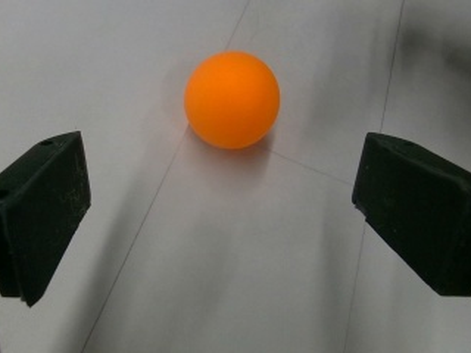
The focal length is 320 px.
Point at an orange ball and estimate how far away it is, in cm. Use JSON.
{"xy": [233, 87], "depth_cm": 11.9}
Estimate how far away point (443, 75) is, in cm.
19.2
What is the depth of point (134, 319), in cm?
11.8
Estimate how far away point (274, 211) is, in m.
0.14
